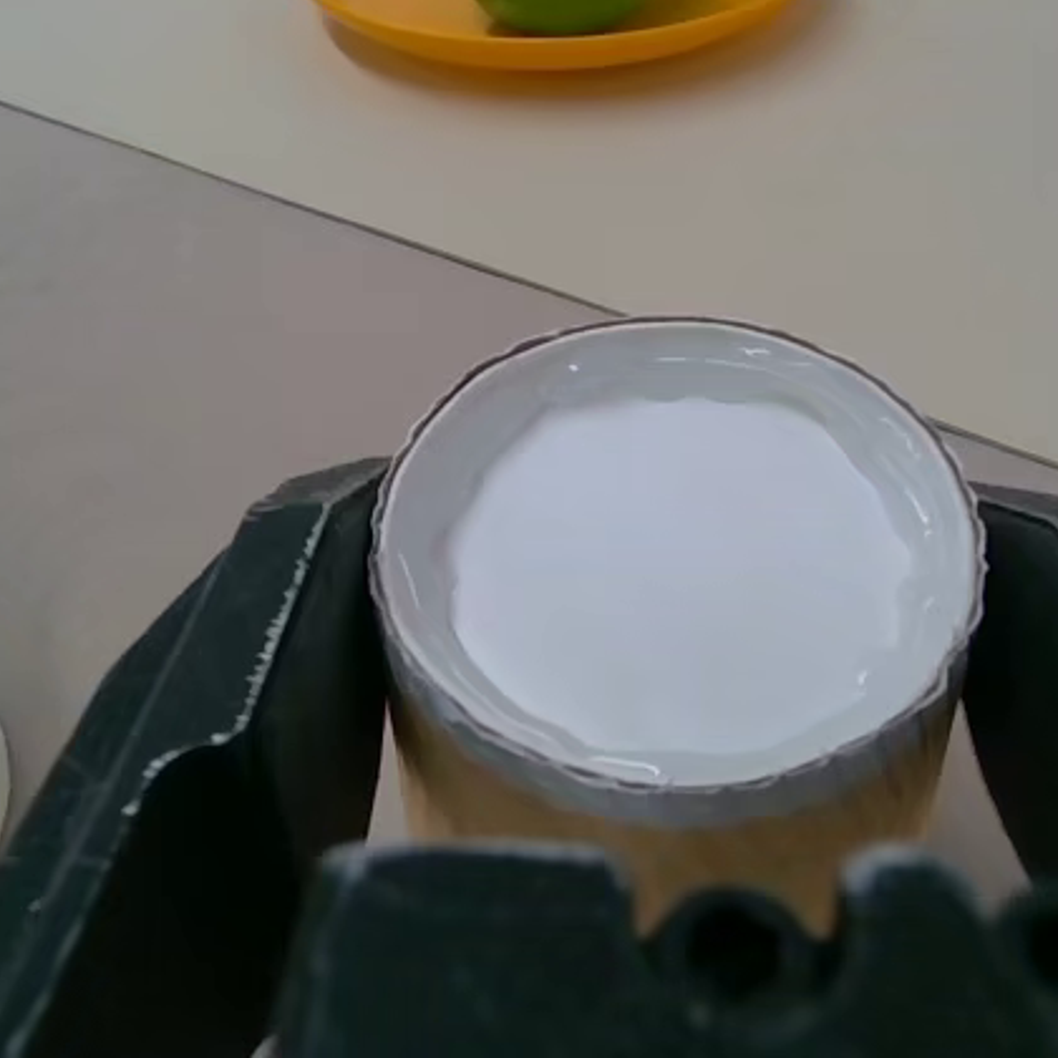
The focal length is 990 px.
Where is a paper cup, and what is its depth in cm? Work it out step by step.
Location: (681, 565)
Edge pixels: (384, 623), (976, 623)
Apparent span = 976 - 384 = 592 px
Real span: about 4.7 cm
Depth = focal length * real span / apparent span = 990 * 4.7 / 592 = 7.9 cm
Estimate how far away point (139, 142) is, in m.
0.335
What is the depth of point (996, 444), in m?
0.222
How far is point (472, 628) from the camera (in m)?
0.080
